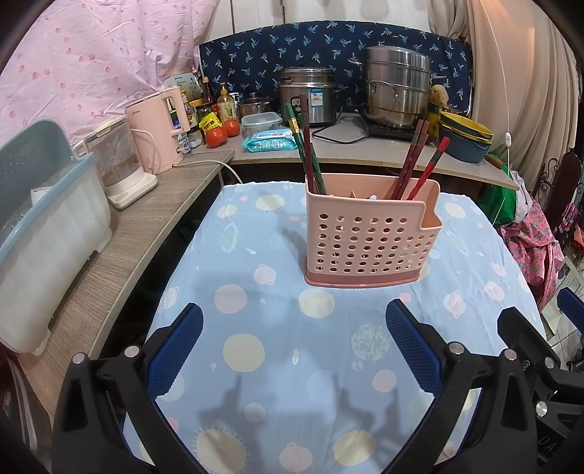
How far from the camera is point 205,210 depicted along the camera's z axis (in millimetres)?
558

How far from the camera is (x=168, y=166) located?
58.7cm

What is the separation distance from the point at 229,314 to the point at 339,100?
3.735 ft

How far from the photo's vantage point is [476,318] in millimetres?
241

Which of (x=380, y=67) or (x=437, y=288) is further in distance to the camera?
(x=380, y=67)

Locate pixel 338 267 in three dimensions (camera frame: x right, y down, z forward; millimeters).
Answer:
(61, 40, 294)

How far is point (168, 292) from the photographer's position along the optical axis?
31.6cm

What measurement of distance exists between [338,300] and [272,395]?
0.504 feet

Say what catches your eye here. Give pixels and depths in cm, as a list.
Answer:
- pink perforated utensil holder [369, 233]: 25.2 cm
- counter [277, 383]: 21.9 cm

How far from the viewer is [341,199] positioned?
0.738 feet

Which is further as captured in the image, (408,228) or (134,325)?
(134,325)

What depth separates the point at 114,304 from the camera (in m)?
0.246

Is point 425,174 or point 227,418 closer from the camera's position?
point 227,418

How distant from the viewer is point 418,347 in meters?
0.072

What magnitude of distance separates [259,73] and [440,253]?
115.2 centimetres

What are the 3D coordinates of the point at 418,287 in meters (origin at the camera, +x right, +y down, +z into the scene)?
(0.194, 0.078, 0.301)

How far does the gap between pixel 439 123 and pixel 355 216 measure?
2.493 feet

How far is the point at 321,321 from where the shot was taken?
27.7 centimetres
